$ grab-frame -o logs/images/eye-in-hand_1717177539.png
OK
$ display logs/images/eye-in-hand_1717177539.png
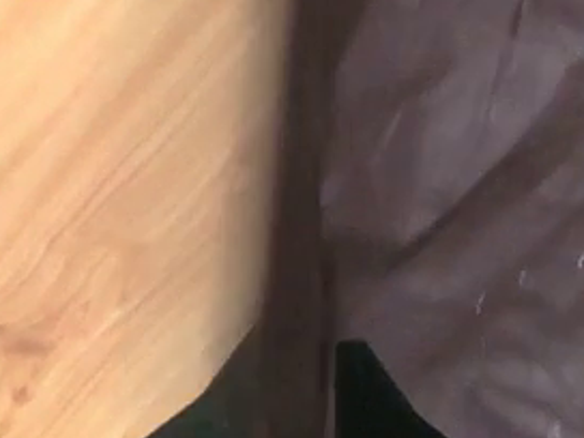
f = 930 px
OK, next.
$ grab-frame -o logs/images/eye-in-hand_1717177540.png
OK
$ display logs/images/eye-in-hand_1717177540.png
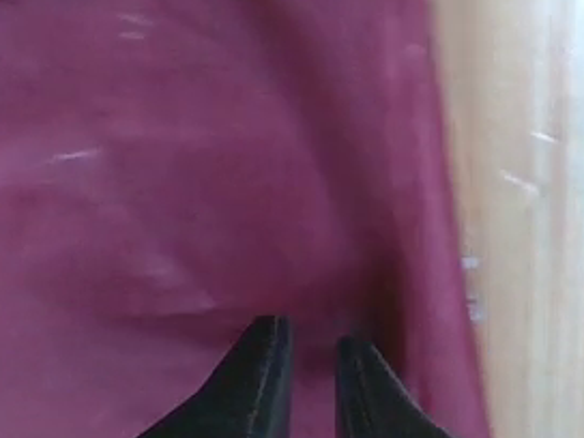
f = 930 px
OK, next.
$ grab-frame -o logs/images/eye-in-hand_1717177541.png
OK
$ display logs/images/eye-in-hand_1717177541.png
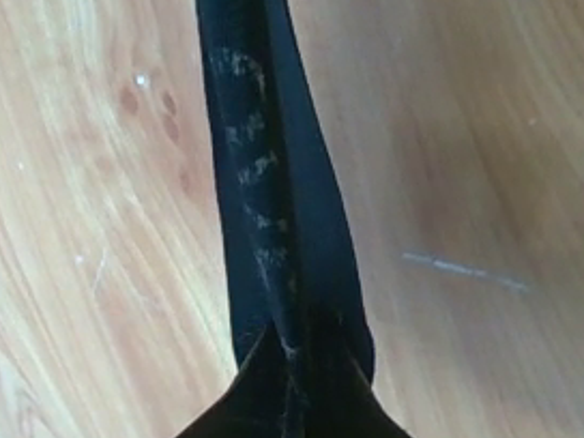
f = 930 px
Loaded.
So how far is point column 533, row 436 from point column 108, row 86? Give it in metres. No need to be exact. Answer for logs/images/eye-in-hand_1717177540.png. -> around 0.10 meters
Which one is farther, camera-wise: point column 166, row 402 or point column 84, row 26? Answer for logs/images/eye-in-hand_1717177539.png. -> point column 166, row 402
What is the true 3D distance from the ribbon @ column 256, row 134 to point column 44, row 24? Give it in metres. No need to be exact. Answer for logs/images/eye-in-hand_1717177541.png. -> around 0.10 meters
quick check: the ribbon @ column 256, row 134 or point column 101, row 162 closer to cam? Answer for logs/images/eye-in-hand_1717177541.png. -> the ribbon @ column 256, row 134
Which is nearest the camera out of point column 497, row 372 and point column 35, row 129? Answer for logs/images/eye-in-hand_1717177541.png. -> point column 497, row 372
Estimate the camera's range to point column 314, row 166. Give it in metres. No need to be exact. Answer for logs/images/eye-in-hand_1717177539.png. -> around 0.26 meters
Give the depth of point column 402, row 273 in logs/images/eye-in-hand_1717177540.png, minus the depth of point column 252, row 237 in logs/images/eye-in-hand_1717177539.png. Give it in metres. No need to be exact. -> -0.12 meters
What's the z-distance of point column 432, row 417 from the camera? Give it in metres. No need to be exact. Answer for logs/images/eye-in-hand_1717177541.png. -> around 0.17 meters
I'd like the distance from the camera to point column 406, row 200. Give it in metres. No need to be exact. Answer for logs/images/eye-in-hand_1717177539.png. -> around 0.25 meters
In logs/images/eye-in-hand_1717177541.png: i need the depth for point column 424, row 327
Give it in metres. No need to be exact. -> around 0.16 meters
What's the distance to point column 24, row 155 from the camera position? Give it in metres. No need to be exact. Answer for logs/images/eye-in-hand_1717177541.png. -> around 0.21 meters
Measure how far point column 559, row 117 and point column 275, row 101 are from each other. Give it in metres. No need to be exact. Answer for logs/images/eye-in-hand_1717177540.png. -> around 0.04 meters
